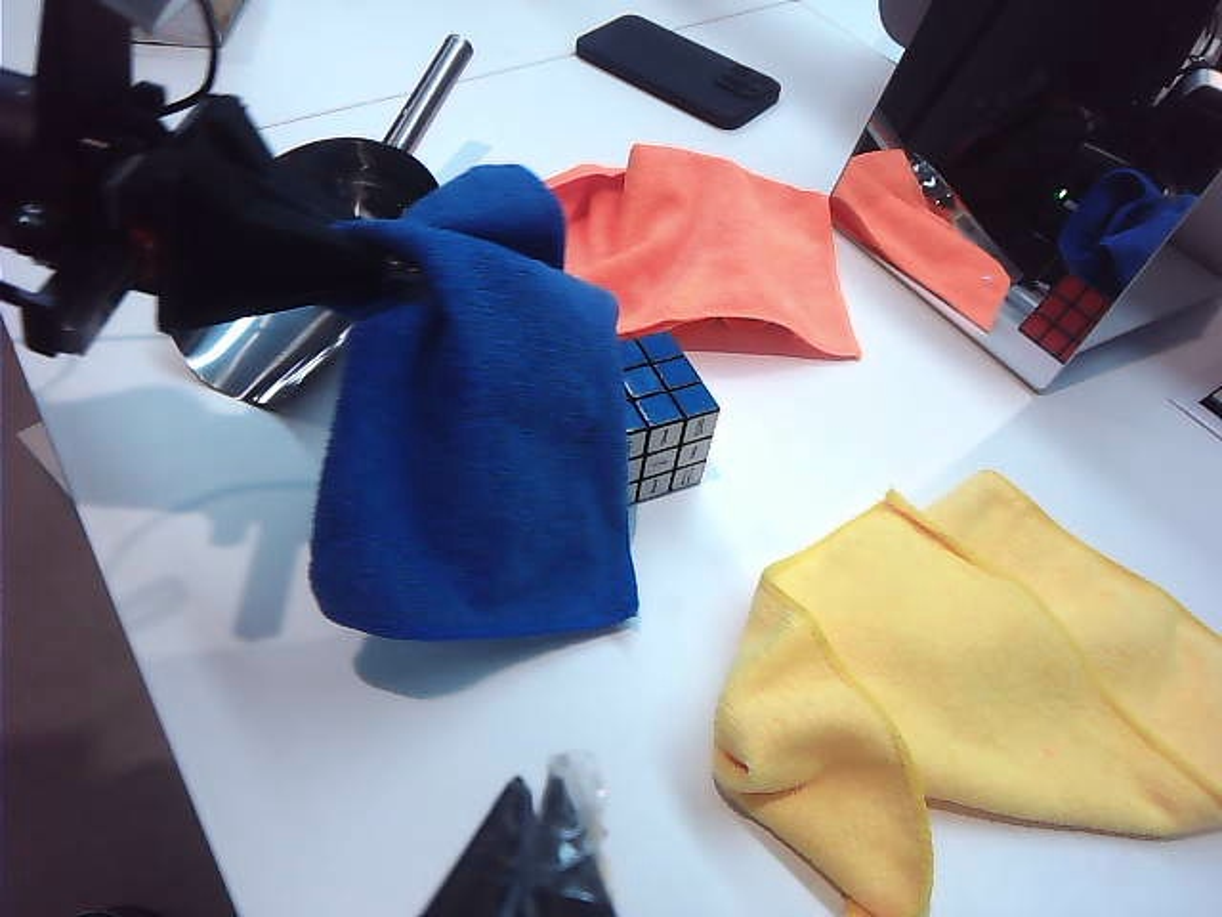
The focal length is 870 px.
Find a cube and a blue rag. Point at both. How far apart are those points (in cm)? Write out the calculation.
Cube: pixel (673, 409), depth: about 40.0 cm
Blue rag: pixel (472, 511), depth: about 32.4 cm
Gap across the image: about 9.0 cm
Depth gap = 40.0 - 32.4 = 7.6 cm
Straight-line distance = sqrt(gap across the image^2 + depth gap^2) = sqrt(9.0^2 + 7.6^2) = 11.8 cm
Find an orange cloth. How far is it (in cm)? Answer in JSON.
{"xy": [881, 209], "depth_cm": 57.8}
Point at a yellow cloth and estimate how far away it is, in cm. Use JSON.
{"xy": [957, 654], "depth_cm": 36.8}
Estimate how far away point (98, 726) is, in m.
1.142
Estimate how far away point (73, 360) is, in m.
0.461
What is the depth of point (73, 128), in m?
0.263
